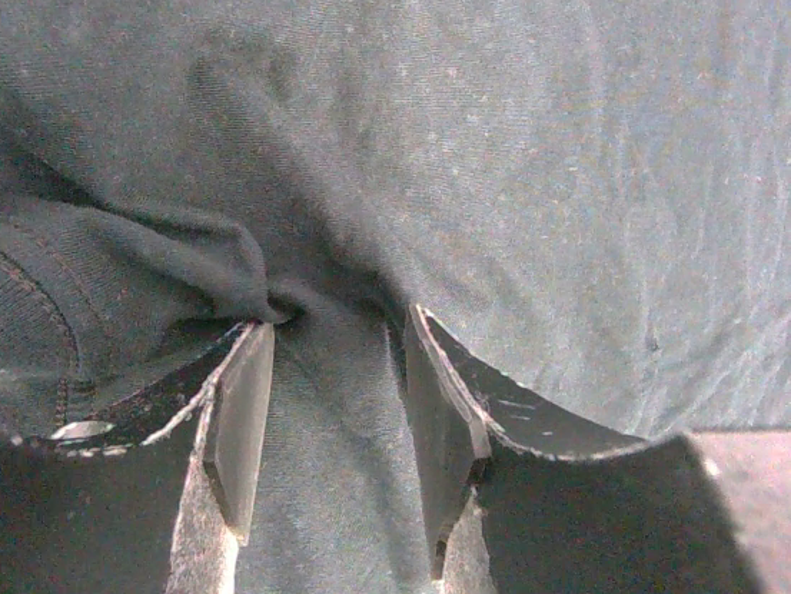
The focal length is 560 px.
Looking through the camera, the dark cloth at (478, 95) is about seventeen centimetres away.
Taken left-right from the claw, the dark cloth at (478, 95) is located four centimetres to the right.
